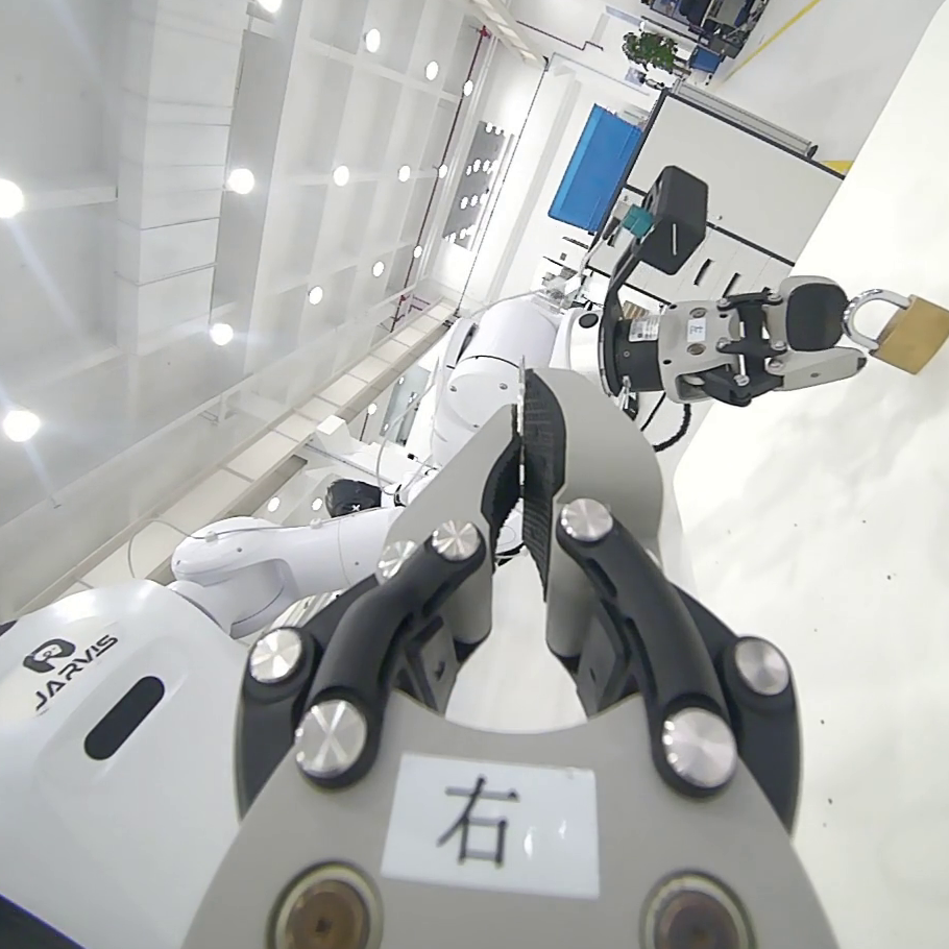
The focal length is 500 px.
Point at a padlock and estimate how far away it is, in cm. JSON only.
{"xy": [922, 325], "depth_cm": 30.1}
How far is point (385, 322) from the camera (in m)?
6.621
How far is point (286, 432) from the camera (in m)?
5.480
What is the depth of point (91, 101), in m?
2.574
